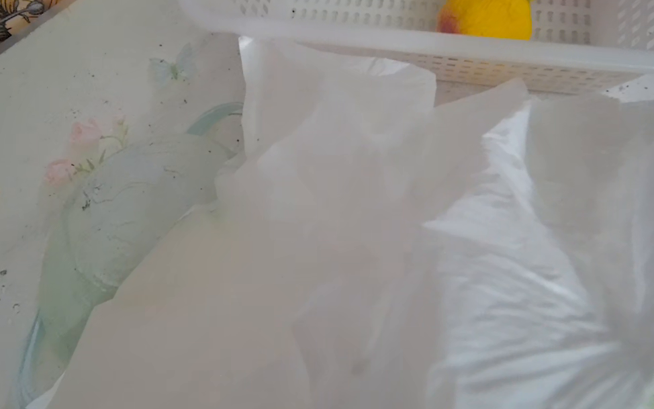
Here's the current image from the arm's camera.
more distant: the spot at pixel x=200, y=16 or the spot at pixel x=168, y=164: spot at pixel x=168, y=164
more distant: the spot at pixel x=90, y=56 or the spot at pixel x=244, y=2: spot at pixel x=90, y=56
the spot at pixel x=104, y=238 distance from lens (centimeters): 38
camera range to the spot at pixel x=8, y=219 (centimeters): 40
